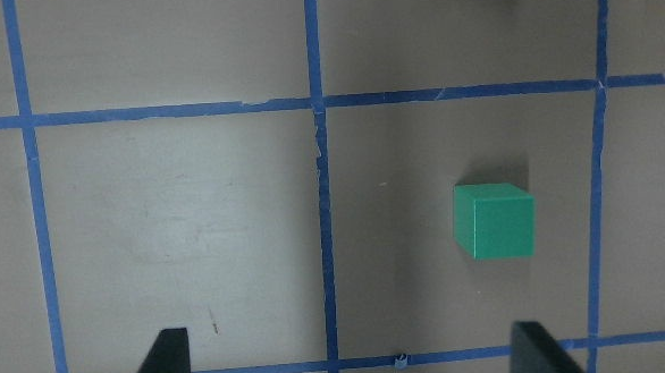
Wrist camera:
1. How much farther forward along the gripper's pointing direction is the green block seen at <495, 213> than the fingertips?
24.8 centimeters
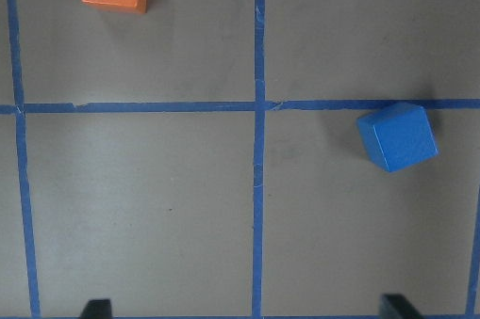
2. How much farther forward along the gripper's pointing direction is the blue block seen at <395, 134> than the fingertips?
24.3 centimeters
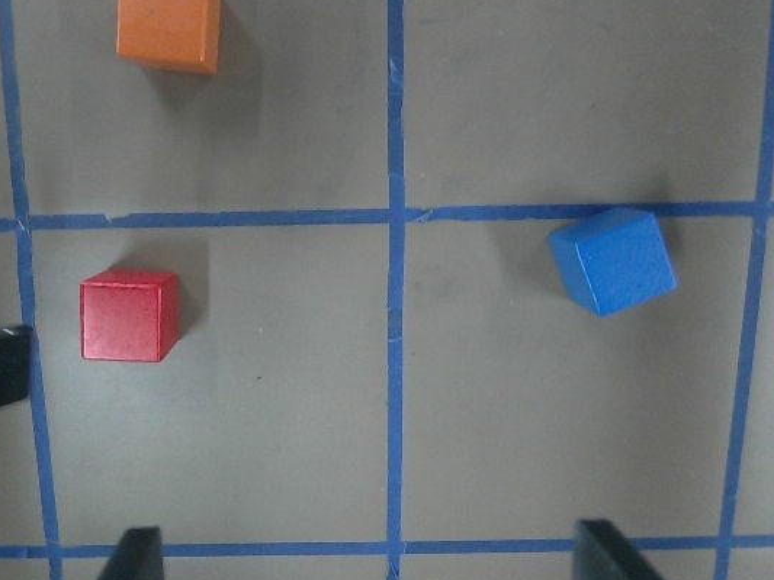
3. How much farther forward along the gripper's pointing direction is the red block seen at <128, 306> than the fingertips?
24.2 centimeters
